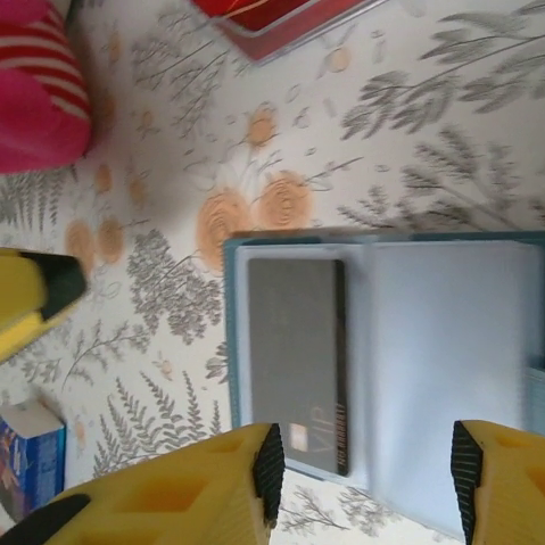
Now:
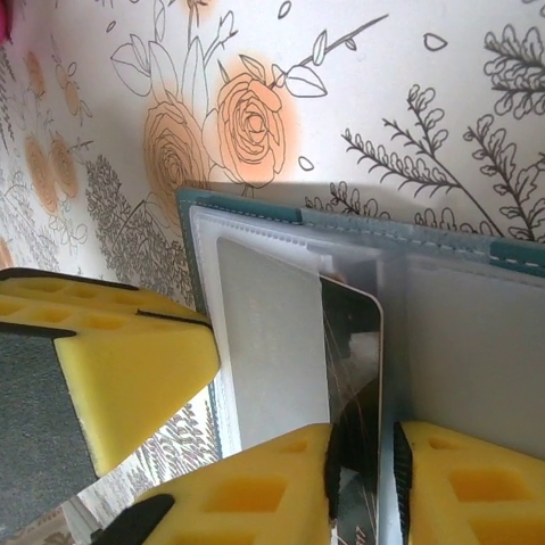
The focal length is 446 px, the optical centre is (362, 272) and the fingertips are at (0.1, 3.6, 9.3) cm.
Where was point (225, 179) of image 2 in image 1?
[266, 230]
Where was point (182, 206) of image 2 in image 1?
[227, 251]
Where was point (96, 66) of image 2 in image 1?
[168, 173]
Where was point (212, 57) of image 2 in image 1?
[263, 171]
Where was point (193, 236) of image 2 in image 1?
[235, 266]
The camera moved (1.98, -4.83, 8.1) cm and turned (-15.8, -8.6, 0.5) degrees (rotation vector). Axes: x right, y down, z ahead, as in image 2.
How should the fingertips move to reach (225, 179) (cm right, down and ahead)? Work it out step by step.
In image 1: (266, 230)
Lens distortion: small
With the camera's turn undone = (266, 230) rotated by (15.8, 8.6, -0.5) degrees = (330, 102)
Disparity in x = 330 − 225 = 105 px
Pixels from centre = 330 − 362 = -32 px
Depth = (focal length × move right − pixels from centre × move ahead) ÷ disparity = (446 × 1.98 − (-32) × 8.1) ÷ 105 = (883.08 − (-259.2)) ÷ 105 = 1142.28 ÷ 105 = 10.9 cm
Right of the camera = (x − centre x) × depth ÷ focal length = (225 − 362) × 10.9 ÷ 446 = -3.3 cm
Down from the camera = (y − centre y) × depth ÷ focal length = (179 − 272) × 10.9 ÷ 446 = -2.3 cm
From the fingertips = (right, down, depth) − fingertips = (-3.3, -2.3, 10.9) − (0.1, 3.6, 9.3) = (-3.4, -5.9, 1.6) cm
Between the fingers? no
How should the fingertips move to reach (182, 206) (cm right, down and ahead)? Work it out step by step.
In image 1: (227, 251)
Lens distortion: small
With the camera's turn undone = (227, 251) rotated by (15.8, 8.6, -0.5) degrees = (292, 127)
Disparity in x = 292 − 182 = 110 px
Pixels from centre = 292 − 362 = -70 px
Depth = (focal length × move right − pixels from centre × move ahead) ÷ disparity = (446 × 1.98 − (-70) × 8.1) ÷ 110 = (883.08 − (-567)) ÷ 110 = 1450.08 ÷ 110 = 13.2 cm
Right of the camera = (x − centre x) × depth ÷ focal length = (182 − 362) × 13.2 ÷ 446 = -5.3 cm
Down from the camera = (y − centre y) × depth ÷ focal length = (206 − 272) × 13.2 ÷ 446 = -2.0 cm
From the fingertips = (right, down, depth) − fingertips = (-5.3, -2.0, 13.2) − (0.1, 3.6, 9.3) = (-5.4, -5.6, 3.9) cm
Between the fingers? no
